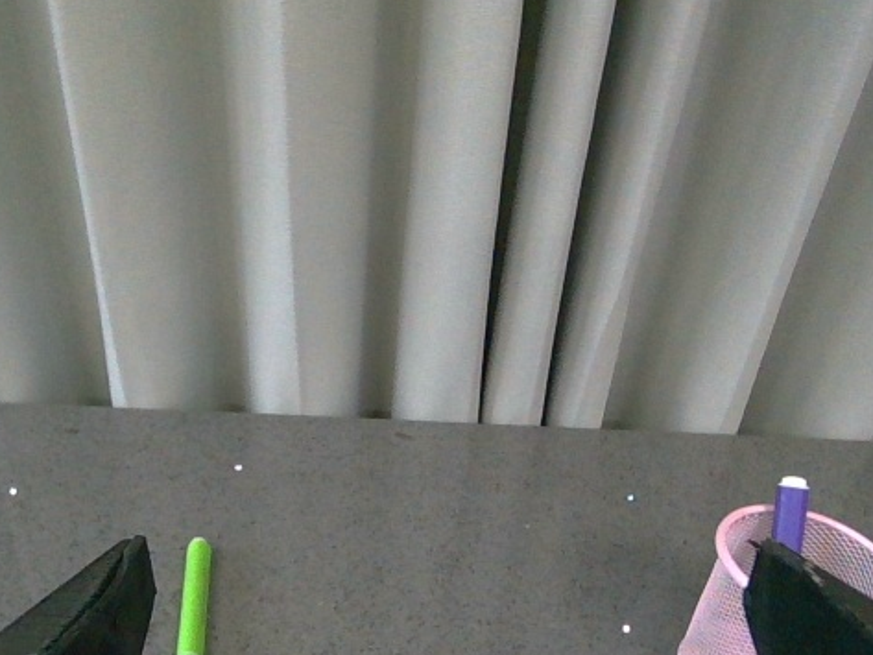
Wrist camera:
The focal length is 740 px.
### I need to know whether the purple pen is less than 600 mm from the hand's fingertips. Write 1 for yes and 0 for no.
1

